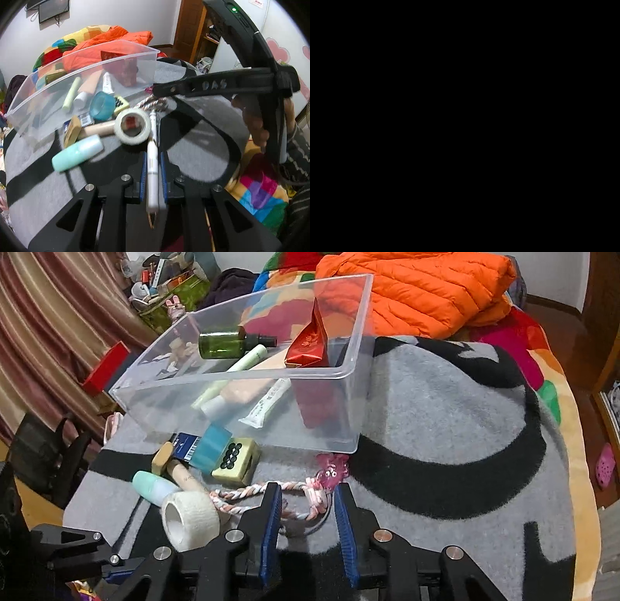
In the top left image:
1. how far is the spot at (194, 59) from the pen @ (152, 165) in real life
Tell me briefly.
Close to 160.2 cm.
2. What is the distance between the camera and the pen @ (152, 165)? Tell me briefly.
11.2 cm, roughly.
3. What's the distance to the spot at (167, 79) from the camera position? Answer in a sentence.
It's roughly 25.1 cm from the lens.
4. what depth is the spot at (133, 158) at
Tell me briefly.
12.6 cm from the camera.
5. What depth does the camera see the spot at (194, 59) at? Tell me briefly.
Somewhere near 132.8 cm.
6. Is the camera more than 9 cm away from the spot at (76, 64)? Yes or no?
Yes.
